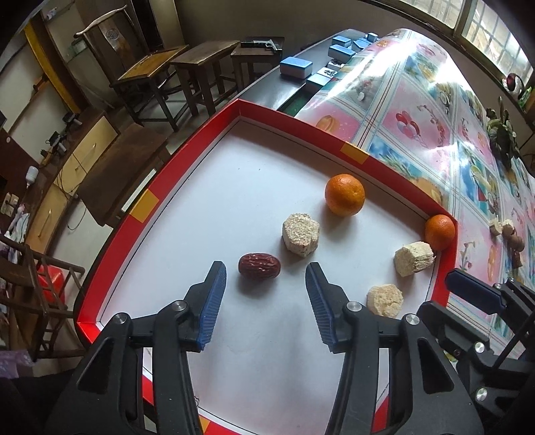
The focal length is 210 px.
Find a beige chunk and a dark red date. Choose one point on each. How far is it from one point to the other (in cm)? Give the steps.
Beige chunk: pixel (411, 259), depth ~ 13.1 cm
Dark red date: pixel (255, 266), depth ~ 13.2 cm
Gap across the image ~ 12.2 cm
Depth gap = 13.2 - 13.1 = 0.1 cm
Distance = sqrt(gap across the image**2 + depth gap**2) = sqrt(12.2**2 + 0.1**2) = 12.2 cm
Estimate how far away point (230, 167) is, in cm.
18.2
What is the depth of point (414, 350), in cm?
4.8
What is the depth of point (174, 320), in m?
0.068
